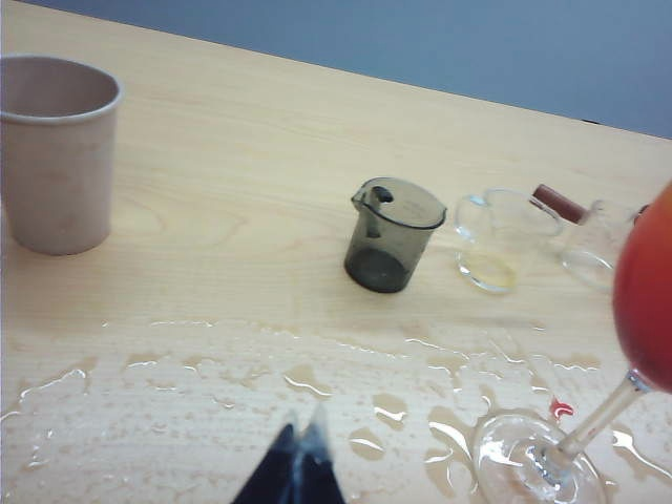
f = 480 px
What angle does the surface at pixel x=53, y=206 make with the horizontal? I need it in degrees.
83°

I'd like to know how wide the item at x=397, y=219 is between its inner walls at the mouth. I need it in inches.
2.1 inches

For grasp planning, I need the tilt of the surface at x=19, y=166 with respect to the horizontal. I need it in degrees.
82°

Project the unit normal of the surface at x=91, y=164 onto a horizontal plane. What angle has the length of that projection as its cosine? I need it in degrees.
8°

